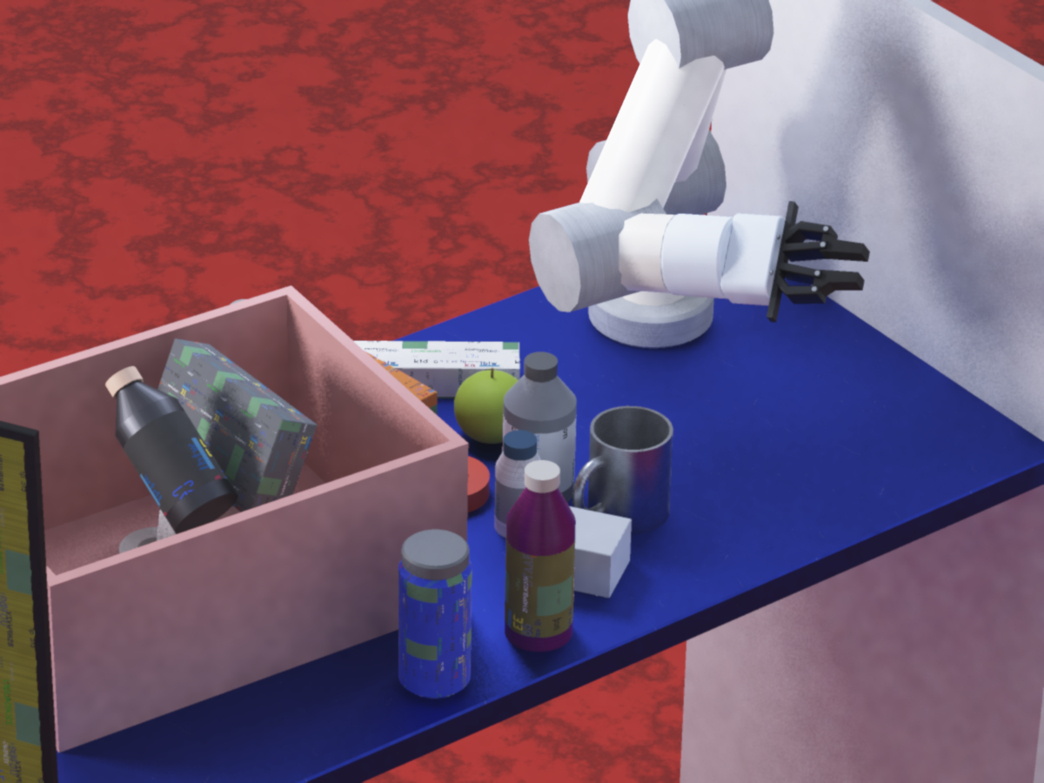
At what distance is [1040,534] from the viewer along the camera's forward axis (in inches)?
154.64

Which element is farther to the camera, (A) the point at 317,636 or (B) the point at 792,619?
(B) the point at 792,619

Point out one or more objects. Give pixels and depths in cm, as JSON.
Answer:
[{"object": "mug", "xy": [628, 467], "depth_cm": 370.0}, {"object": "jar", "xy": [434, 613], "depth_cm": 347.6}]

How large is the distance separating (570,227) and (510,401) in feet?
0.54

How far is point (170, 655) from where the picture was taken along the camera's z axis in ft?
11.41

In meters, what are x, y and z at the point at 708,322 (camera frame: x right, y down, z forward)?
(0.180, -0.067, 4.023)

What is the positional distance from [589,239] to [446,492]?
0.29 meters

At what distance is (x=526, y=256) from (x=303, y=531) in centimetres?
210.4

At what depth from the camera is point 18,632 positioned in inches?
123.90

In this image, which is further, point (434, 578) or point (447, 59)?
point (447, 59)

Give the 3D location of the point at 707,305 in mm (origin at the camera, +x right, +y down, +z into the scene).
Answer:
(179, -83, 4009)

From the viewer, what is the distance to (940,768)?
4.19 meters

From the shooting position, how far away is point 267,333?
12.333 feet

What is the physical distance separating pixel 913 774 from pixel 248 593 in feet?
3.25

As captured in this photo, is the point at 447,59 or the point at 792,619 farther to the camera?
the point at 447,59

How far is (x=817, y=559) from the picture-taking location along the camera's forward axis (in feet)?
12.19

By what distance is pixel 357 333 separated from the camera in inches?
212.57

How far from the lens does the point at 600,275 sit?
12.193 ft
